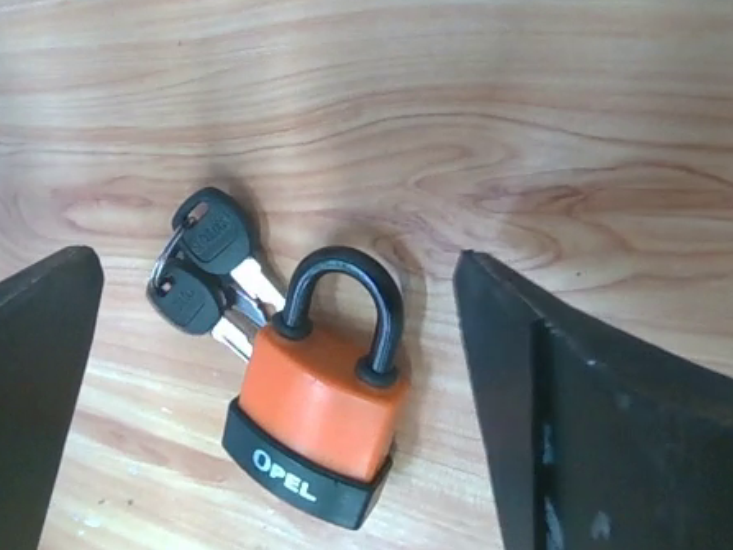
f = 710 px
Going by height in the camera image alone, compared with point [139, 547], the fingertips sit higher.
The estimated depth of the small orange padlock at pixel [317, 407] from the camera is 0.18 meters.
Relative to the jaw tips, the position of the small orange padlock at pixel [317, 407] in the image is lower.
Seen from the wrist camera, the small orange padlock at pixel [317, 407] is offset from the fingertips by 0.01 meters right.
